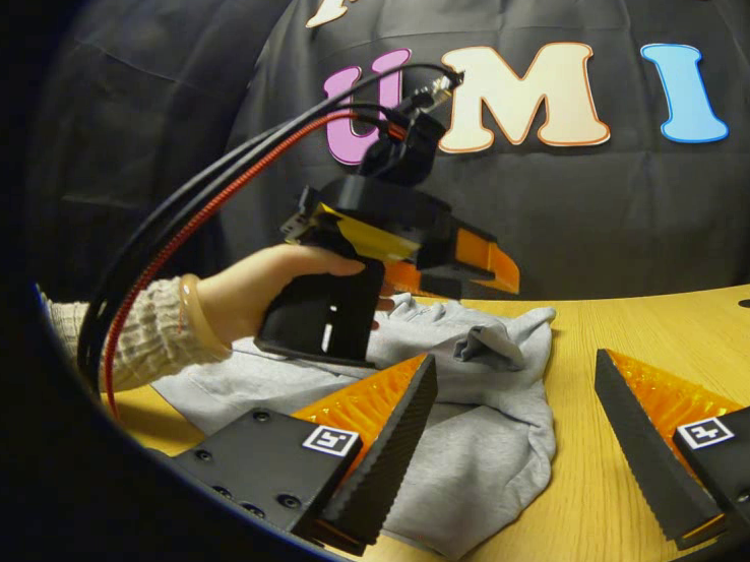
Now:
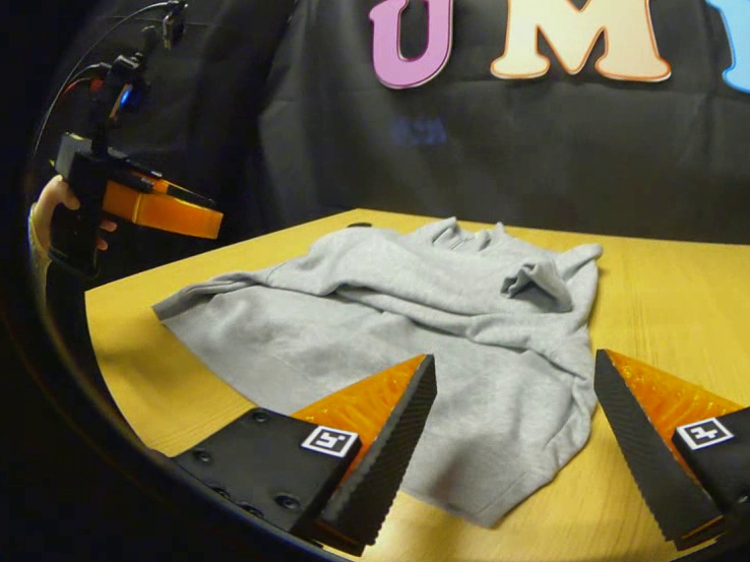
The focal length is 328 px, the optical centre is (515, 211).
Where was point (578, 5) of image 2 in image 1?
[520, 73]
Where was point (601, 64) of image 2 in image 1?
[543, 132]
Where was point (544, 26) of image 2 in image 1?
[488, 98]
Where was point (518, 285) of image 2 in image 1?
[470, 348]
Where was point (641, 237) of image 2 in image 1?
[596, 297]
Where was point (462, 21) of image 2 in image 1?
[412, 95]
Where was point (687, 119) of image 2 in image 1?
[629, 178]
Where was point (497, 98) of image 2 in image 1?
[445, 172]
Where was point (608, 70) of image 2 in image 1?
[550, 138]
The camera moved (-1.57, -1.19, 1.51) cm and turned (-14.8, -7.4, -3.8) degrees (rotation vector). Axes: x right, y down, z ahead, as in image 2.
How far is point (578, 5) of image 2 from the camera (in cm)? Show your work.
Match in image 1: (520, 73)
Lens distortion: too large to triangulate
Estimated depth ≈ 55.4 cm
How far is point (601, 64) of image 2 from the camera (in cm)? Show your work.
Match in image 1: (543, 132)
Lens distortion: too large to triangulate
Estimated depth ≈ 57.8 cm
